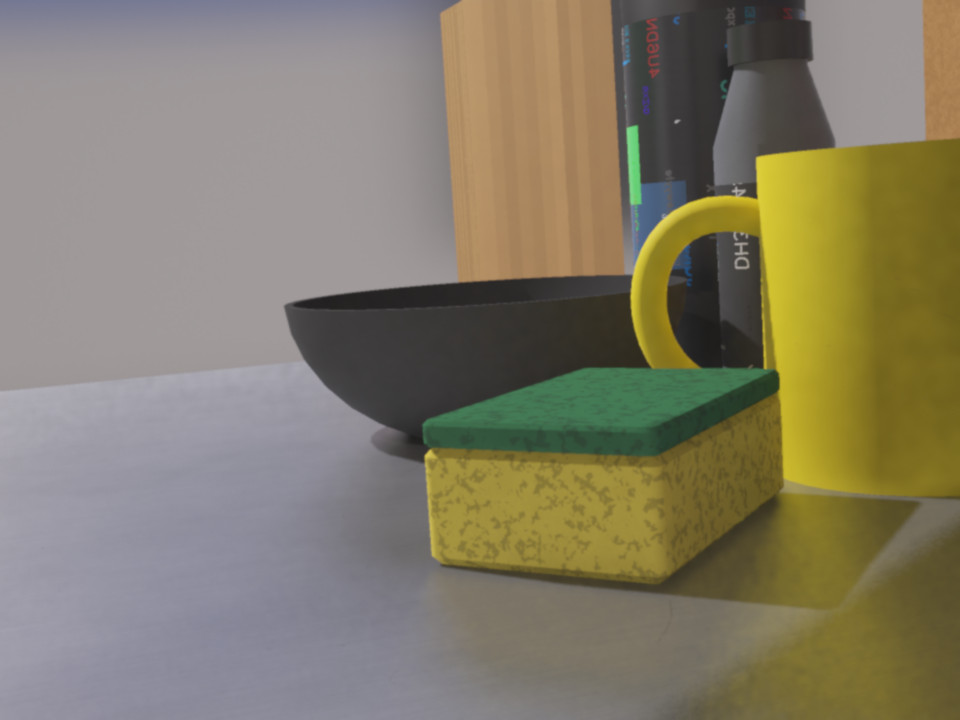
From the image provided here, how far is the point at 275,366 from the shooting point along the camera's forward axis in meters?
0.70

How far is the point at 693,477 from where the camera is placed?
0.27 meters

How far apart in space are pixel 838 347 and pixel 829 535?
57 mm

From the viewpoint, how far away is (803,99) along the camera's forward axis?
44.0 centimetres

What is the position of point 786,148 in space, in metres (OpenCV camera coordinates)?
(0.106, -0.073, 0.436)

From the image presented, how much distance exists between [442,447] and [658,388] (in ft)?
0.19

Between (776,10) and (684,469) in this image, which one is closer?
(684,469)

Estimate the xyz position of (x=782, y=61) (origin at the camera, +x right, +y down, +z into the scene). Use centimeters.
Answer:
(10.6, -10.4, 44.1)

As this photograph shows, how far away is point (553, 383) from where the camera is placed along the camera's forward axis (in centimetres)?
32.3

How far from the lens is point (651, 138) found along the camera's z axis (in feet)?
1.68

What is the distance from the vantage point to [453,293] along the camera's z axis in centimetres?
52.2

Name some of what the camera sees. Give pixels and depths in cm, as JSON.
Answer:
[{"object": "sponge", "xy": [604, 471], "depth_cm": 25.6}]

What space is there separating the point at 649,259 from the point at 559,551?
0.392ft

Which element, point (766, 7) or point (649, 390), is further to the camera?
point (766, 7)

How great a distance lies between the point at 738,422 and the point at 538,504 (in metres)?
0.06

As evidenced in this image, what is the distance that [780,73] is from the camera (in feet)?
1.45

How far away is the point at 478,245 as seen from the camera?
2766 millimetres

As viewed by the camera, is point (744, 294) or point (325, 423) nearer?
point (744, 294)
